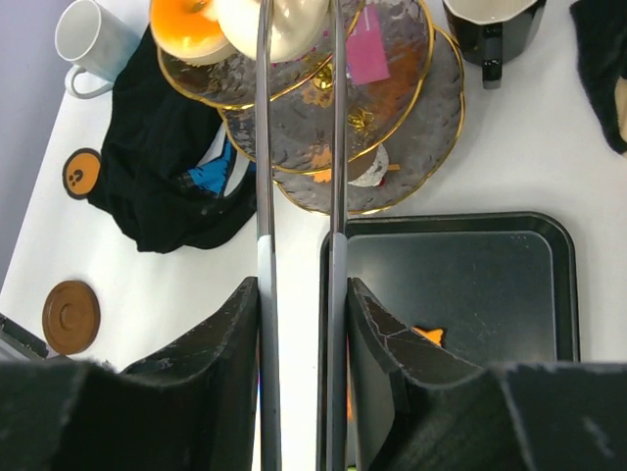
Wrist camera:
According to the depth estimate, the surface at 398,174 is forty-four centimetres from the camera.
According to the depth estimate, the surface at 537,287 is forty centimetres from the camera.
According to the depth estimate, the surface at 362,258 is forty-seven centimetres from the camera.
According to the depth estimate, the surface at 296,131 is thirty-six centimetres from the camera.
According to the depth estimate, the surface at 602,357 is thirty-seven centimetres from the camera.
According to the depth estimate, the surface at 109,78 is sixty-one centimetres from the camera.
